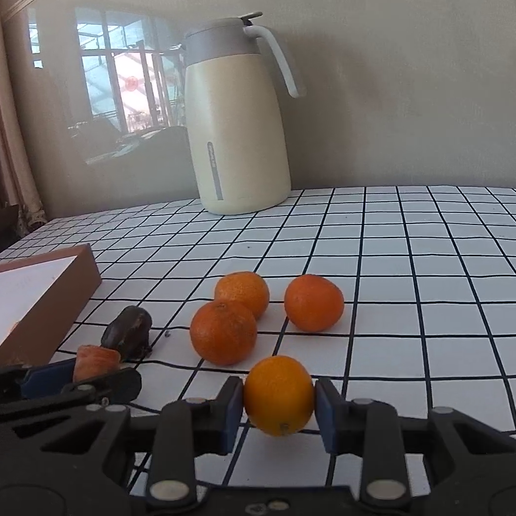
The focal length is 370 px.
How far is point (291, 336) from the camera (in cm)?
24.6
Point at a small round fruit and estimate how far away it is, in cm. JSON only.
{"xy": [278, 387], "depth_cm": 12.9}
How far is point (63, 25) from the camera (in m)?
0.49
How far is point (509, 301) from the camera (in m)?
0.24
